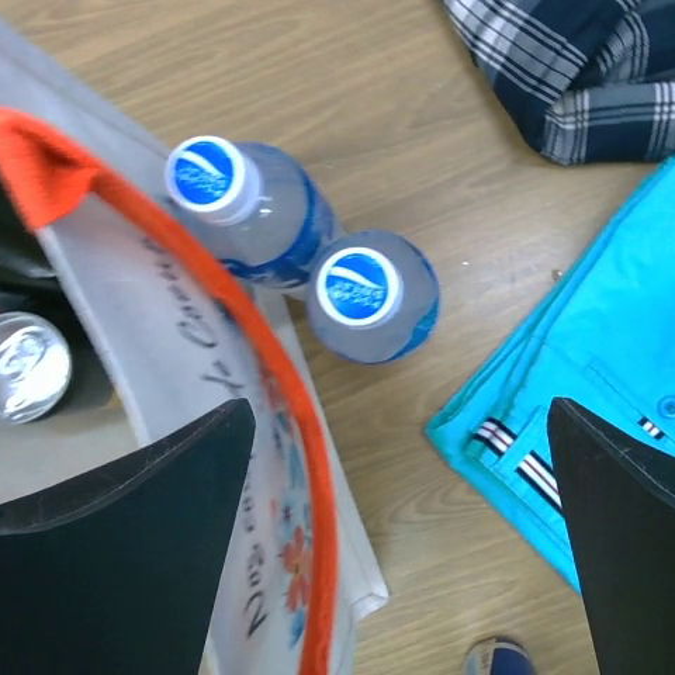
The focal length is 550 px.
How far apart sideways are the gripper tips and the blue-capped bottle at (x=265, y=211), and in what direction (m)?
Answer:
0.058 m left.
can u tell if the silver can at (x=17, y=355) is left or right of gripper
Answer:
Left.
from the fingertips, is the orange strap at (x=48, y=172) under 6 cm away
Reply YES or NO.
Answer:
NO.
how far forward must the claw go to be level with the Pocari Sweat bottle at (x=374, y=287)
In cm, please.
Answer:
Approx. 6.6 cm.
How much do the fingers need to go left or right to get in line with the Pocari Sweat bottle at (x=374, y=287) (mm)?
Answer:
10 mm left.
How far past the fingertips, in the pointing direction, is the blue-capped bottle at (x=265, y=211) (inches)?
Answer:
Approx. 4.3 in.
